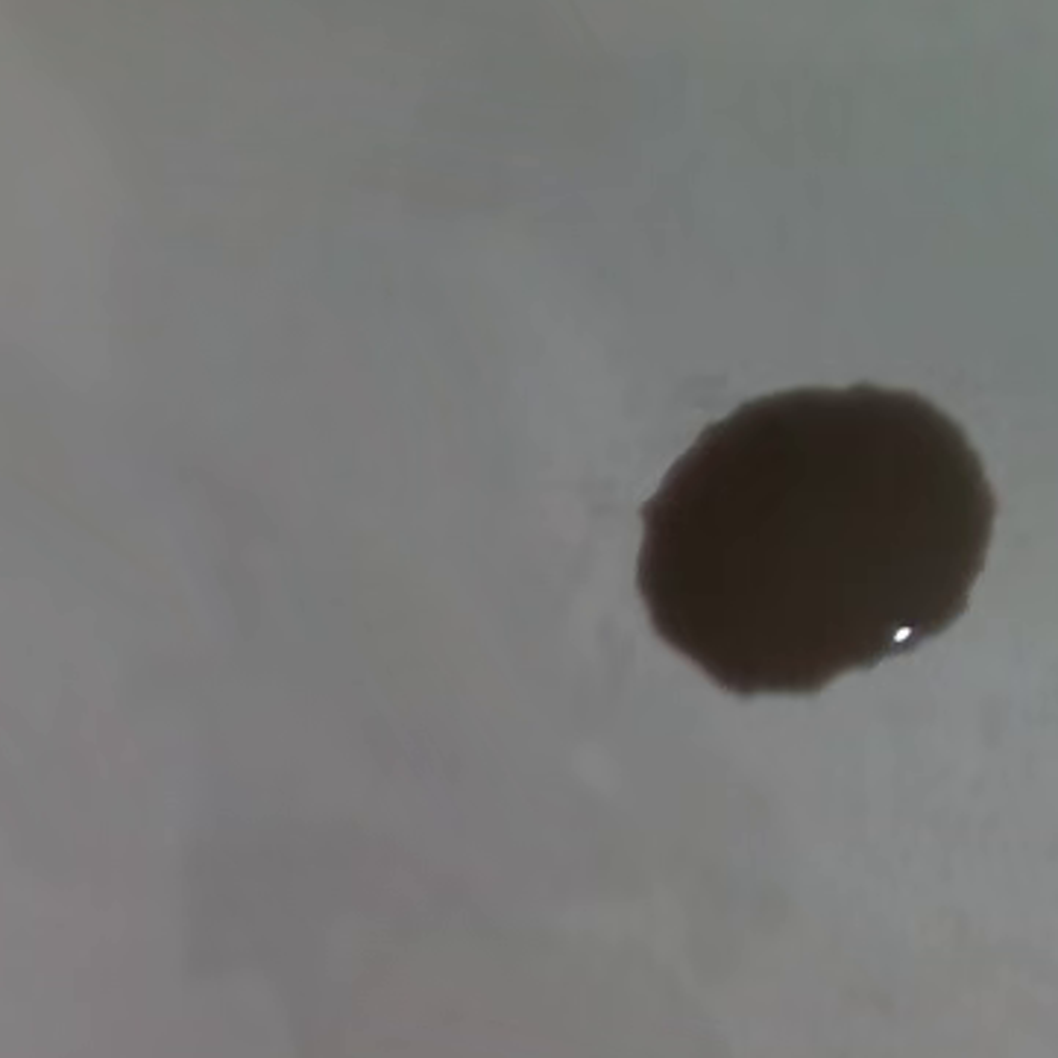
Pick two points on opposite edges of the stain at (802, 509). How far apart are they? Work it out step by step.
Actual size ~ 6.2 cm
Edge pixels: (754, 398), (870, 664)
Size in the image = sqrt((870 - 754)**2 + (664 - 398)**2) = 290 px
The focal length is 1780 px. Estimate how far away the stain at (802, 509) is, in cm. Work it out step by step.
Depth = focal length * actual size / size in the image = 1780 * 6.2 / 290 = 38.1 cm
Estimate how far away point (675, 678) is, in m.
0.354
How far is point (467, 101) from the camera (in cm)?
40.2
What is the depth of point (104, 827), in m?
0.326
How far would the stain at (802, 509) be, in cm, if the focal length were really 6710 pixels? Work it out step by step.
Depth = focal length * actual size / size in the image = 6710 * 6.2 / 290 = 143.5 cm
